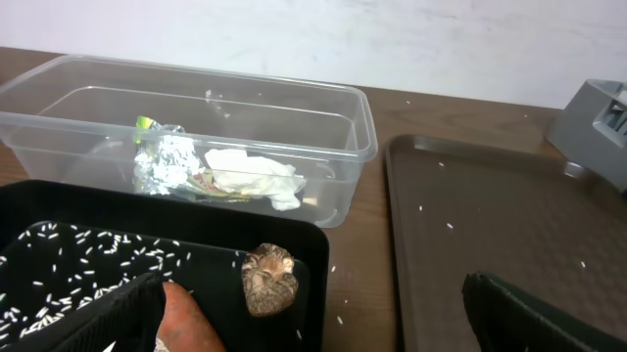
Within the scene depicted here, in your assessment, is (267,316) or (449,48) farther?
(449,48)

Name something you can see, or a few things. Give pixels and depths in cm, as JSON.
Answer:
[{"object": "carrot", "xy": [187, 317], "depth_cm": 20.5}]

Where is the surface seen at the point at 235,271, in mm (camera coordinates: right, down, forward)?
(-67, 80, 266)

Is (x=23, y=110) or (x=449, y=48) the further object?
(x=449, y=48)

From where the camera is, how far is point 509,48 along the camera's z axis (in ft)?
1.835

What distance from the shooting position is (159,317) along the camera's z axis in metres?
0.093

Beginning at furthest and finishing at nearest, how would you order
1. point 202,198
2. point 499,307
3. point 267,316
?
point 202,198 > point 267,316 > point 499,307

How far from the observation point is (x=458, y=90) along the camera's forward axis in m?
0.608

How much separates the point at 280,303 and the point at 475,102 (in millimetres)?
559

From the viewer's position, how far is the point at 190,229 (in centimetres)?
27.6

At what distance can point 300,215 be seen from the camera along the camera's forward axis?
0.993ft

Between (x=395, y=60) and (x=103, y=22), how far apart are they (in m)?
0.505

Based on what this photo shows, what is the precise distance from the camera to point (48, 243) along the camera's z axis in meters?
0.267

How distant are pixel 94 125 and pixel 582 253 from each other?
1.541 feet

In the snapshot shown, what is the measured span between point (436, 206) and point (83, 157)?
1.140 feet

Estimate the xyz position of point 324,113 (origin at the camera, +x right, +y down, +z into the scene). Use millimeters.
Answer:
(10, -71, 361)

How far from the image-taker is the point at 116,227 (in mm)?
283

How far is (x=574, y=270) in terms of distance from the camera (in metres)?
0.308
